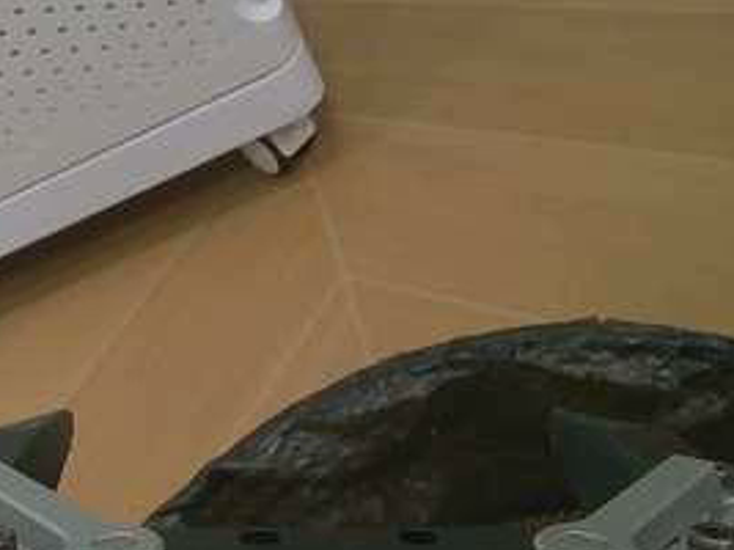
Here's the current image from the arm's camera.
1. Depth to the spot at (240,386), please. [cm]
68.5 cm.
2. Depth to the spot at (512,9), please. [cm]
85.0 cm.
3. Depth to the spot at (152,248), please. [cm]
80.3 cm.
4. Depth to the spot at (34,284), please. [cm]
81.9 cm.
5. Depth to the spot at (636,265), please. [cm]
64.3 cm.
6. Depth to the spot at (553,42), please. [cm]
80.6 cm.
